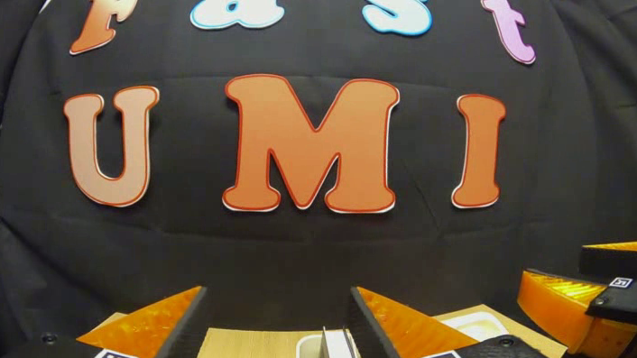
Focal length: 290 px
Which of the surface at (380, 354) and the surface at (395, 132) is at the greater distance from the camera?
the surface at (395, 132)

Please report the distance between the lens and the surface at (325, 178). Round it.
~23 inches

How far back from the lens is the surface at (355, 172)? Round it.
~24 inches

